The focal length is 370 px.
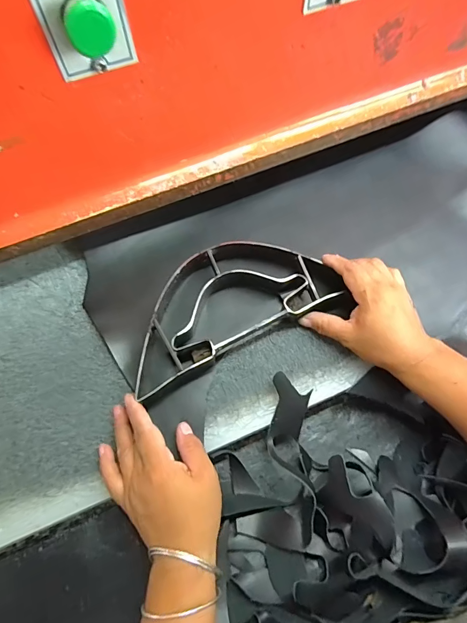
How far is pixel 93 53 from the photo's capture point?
0.265 meters

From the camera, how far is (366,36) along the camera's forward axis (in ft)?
1.244

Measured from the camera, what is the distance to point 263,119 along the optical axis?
1.405 ft

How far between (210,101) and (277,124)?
0.107m

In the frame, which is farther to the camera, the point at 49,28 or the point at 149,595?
the point at 149,595

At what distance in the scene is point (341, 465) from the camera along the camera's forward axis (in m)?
0.349

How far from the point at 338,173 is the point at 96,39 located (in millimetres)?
355

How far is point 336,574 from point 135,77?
0.467 metres

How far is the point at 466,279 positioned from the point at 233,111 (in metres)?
0.333

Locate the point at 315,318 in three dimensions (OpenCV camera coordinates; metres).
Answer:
(0.089, 0.008, 0.405)

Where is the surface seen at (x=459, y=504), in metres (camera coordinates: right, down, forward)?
(0.217, 0.185, 0.358)

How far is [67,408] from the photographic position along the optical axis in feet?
1.271

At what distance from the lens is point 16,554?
0.365 metres

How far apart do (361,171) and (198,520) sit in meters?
0.462

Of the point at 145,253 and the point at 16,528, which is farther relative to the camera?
the point at 145,253

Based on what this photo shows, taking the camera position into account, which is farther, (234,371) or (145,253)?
(145,253)

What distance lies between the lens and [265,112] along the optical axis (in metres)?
0.420

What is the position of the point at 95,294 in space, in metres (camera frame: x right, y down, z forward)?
(-0.162, -0.020, 0.436)

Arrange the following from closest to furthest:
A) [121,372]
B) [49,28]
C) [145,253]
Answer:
[49,28] → [121,372] → [145,253]

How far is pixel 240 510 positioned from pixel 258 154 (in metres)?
0.381

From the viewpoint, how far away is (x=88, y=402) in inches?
15.41

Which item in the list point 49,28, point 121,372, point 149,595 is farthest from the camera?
point 121,372

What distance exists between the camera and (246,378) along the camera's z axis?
402 millimetres
